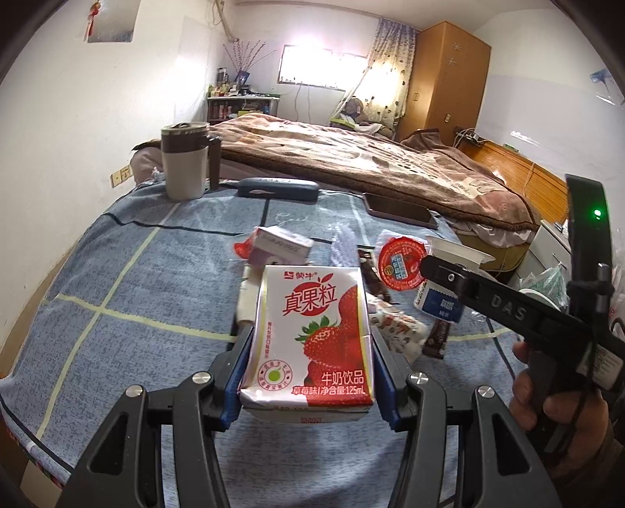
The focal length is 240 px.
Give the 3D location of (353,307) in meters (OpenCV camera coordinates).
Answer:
(0.020, 0.016, 0.104)

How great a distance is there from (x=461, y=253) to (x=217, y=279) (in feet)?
0.770

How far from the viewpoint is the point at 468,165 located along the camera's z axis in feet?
4.382

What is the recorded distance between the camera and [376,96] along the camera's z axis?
2.127m

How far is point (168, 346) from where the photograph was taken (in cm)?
17.5

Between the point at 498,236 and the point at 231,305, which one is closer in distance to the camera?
the point at 231,305

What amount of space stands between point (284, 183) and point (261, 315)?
13.70 inches

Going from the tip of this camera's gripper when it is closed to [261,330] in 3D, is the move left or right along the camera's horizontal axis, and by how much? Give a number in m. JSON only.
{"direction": "left", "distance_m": 0.020}

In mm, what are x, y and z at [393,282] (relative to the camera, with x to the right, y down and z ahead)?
(70, 10, 191)

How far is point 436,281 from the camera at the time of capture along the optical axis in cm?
16.0

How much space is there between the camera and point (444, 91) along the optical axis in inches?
57.25

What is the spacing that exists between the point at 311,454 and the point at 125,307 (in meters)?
0.216

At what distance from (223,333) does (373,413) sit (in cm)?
14.3

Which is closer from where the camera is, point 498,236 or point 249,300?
point 249,300

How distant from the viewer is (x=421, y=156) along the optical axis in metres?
1.569

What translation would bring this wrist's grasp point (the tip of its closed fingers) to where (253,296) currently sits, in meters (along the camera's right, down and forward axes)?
(-0.045, -0.014, 0.065)

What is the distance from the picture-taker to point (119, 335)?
166mm

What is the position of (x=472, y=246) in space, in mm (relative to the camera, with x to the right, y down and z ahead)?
(662, -97, 809)

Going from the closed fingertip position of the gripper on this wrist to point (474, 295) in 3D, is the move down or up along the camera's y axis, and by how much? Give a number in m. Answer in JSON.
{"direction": "up", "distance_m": 0.022}

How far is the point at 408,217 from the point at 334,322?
1.288 feet

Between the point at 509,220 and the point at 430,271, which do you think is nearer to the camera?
the point at 430,271

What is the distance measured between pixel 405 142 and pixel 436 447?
226.8 cm

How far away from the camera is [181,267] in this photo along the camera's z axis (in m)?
0.248

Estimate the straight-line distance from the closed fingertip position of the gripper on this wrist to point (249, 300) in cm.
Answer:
7.5

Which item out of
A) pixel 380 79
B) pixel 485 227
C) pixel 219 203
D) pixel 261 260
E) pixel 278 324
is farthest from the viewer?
pixel 380 79

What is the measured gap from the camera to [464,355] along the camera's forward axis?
8.27 inches

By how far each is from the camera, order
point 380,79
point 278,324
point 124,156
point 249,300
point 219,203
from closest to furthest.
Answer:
point 278,324 → point 249,300 → point 219,203 → point 124,156 → point 380,79
